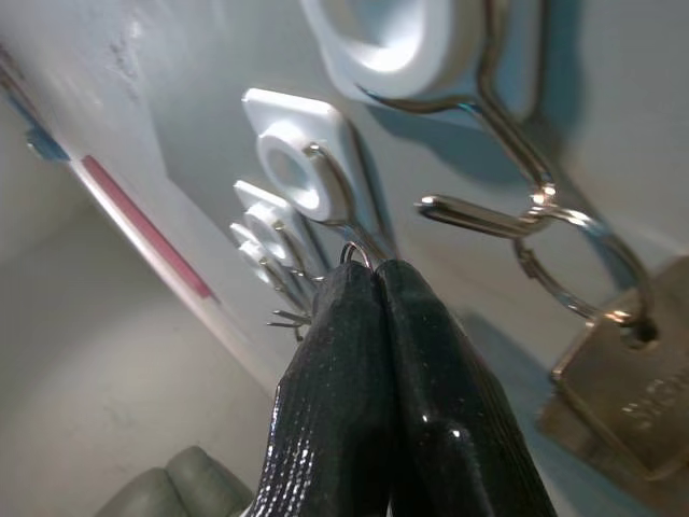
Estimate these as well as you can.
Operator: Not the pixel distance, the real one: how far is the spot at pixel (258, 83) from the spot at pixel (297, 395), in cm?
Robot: 9.9cm
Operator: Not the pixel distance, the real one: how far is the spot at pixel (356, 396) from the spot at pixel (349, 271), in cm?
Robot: 3.8cm
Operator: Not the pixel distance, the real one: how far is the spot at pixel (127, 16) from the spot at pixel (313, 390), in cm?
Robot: 18.2cm
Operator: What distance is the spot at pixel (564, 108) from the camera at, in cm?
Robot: 6.6cm
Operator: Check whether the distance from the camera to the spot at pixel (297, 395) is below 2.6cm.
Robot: no
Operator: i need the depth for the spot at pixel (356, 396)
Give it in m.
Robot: 0.059m
